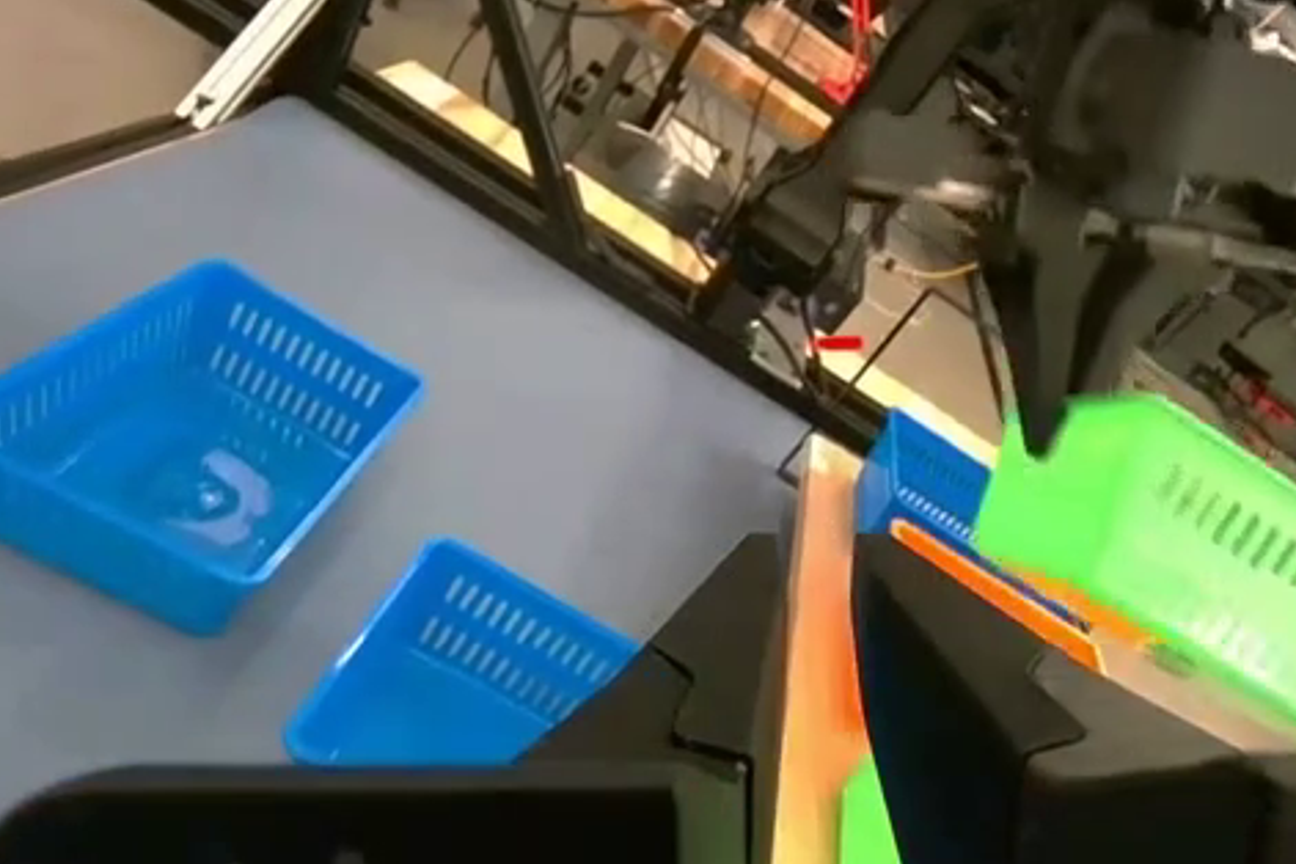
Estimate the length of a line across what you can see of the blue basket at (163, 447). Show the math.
True span ≈ 14.8 cm
Edges: (49, 563), (270, 293)
Span in pixels = √((270 - 49)² + (563 - 293)²) = 349 px
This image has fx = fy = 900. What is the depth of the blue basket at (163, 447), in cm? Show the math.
Distance = focal length × true span / span in pixels = 900 × 14.8 / 349 = 38.2 cm
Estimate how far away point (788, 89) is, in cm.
158.2
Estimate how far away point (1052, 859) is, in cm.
5.4
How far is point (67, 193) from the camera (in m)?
0.462
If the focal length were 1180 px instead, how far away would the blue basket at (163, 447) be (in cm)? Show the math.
Distance = focal length × true span / span in pixels = 1180 × 14.8 / 349 = 50.0 cm
